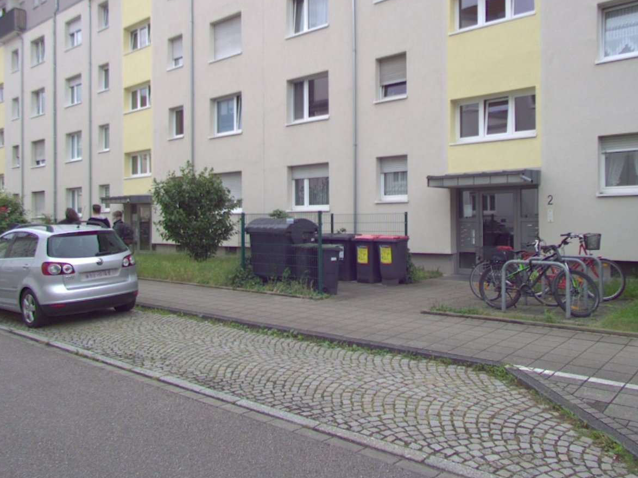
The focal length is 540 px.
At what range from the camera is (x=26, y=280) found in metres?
8.51

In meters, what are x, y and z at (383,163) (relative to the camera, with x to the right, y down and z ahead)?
(1.81, -2.07, 15.10)

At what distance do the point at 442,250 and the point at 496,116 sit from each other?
4.81 metres

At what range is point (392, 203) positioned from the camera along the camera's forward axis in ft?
48.0

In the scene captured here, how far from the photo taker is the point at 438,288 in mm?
11401

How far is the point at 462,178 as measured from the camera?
40.1 ft

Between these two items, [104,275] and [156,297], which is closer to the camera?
[104,275]

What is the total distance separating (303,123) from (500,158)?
21.1 feet

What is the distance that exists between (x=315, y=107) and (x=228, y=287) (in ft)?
29.3

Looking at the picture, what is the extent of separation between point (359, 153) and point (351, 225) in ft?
6.62

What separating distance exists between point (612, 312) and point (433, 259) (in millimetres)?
5468

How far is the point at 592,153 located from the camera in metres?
11.4

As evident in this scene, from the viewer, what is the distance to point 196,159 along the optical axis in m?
20.3

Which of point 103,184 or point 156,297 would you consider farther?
point 103,184

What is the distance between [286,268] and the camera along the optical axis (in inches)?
424

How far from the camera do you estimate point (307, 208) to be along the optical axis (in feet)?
55.9

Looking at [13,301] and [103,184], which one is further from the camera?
[103,184]

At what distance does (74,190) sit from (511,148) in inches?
860

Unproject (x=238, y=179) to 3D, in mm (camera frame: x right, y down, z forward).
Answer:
(-2839, -2062, 19072)

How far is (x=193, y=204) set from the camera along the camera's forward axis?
15132mm

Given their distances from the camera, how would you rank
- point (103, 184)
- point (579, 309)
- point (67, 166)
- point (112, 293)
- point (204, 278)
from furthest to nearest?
point (67, 166) > point (103, 184) > point (204, 278) > point (112, 293) > point (579, 309)

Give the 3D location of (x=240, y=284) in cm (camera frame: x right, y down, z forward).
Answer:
(-162, 91, 1131)

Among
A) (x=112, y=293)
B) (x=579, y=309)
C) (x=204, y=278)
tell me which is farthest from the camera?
(x=204, y=278)
